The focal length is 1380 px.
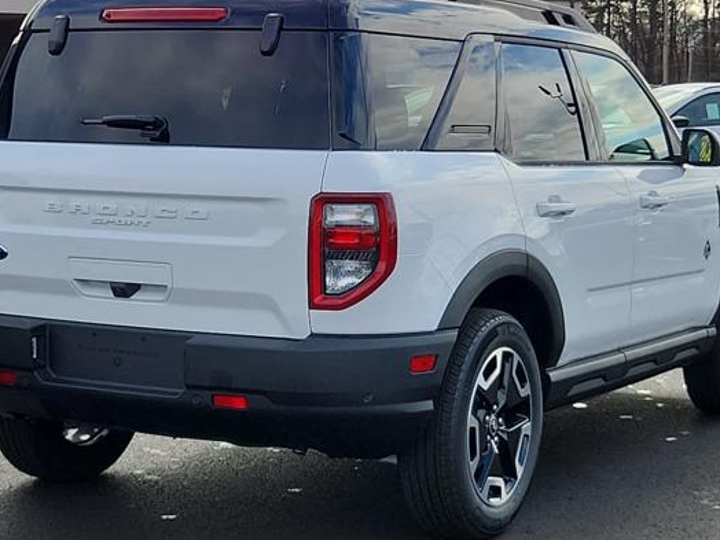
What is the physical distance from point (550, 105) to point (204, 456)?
7.07 feet

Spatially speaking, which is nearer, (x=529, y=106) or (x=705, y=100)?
(x=529, y=106)

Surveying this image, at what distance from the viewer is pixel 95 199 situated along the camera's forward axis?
460cm

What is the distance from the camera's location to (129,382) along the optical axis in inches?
178

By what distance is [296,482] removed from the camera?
5722mm

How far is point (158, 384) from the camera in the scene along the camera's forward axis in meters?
4.48

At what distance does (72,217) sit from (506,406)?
1700mm

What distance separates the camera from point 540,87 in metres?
5.48

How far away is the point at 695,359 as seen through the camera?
21.7ft

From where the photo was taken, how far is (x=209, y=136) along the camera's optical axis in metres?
4.53

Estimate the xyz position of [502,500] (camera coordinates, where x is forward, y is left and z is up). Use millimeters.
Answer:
(5012, -517, -840)

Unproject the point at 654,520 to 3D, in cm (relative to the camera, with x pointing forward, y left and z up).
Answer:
(524, -112, -95)

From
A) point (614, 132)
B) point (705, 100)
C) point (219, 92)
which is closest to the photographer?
point (219, 92)

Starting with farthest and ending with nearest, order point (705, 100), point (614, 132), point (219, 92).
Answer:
point (705, 100), point (614, 132), point (219, 92)

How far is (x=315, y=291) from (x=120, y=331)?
0.70 meters

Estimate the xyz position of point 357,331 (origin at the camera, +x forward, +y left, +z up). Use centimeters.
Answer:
(434, 1, -19)

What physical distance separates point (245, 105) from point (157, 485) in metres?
1.86

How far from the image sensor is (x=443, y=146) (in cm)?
475

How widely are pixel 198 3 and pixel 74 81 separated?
0.54m

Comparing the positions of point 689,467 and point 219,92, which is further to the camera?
point 689,467

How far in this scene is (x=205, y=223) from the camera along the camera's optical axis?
14.5 ft

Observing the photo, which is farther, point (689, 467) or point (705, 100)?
point (705, 100)

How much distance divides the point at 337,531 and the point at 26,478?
56.4 inches
